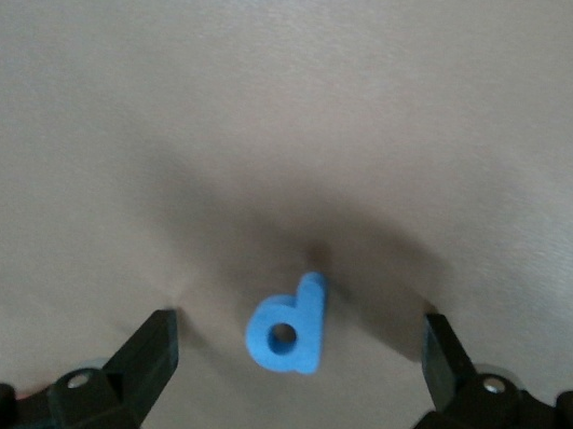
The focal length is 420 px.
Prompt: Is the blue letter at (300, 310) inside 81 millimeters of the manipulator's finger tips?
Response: Yes.

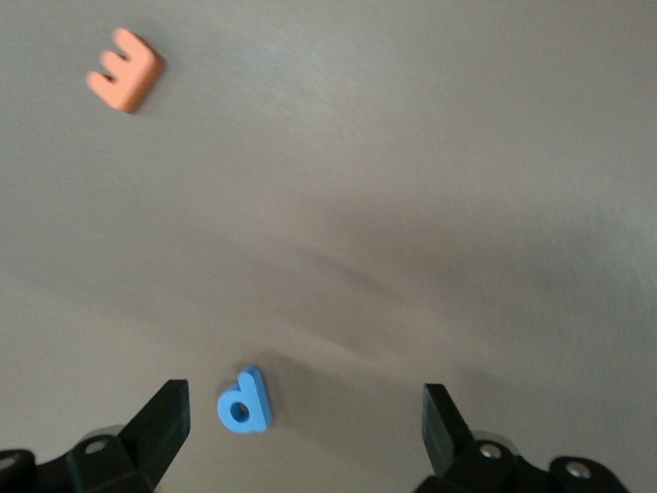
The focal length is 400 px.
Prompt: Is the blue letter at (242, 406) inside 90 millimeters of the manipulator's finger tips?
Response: Yes.

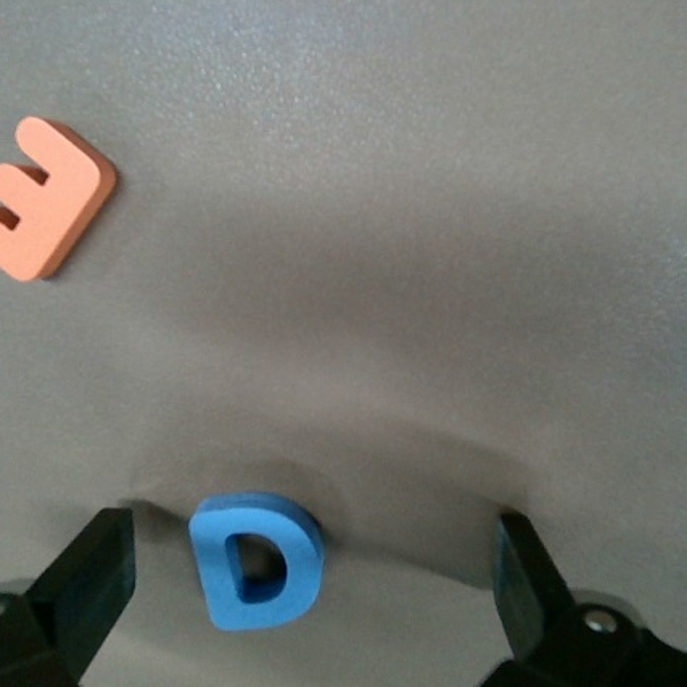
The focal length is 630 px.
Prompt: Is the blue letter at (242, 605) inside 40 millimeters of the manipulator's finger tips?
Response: Yes.

